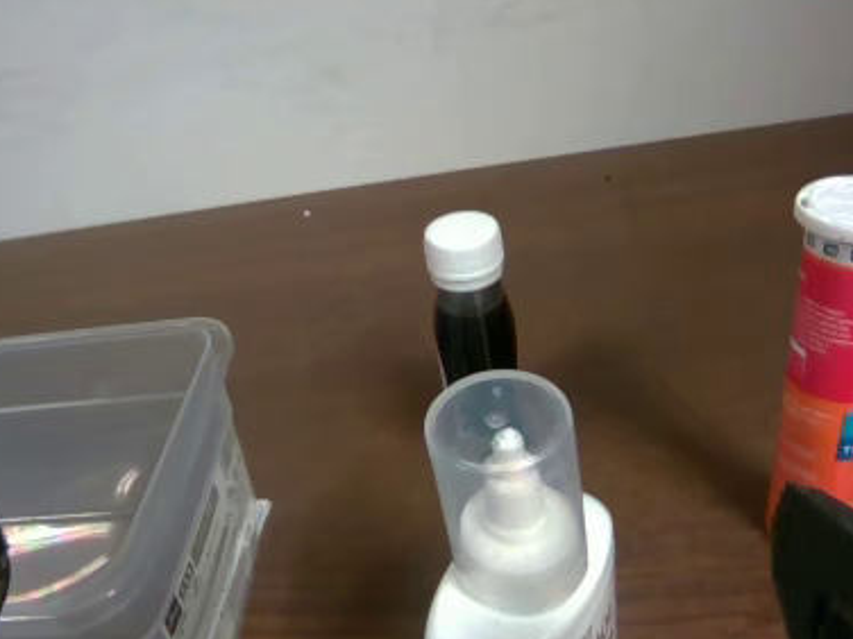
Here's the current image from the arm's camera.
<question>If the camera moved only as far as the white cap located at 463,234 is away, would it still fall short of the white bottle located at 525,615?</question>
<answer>No.</answer>
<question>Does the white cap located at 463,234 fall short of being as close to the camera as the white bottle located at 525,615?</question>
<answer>Yes.</answer>
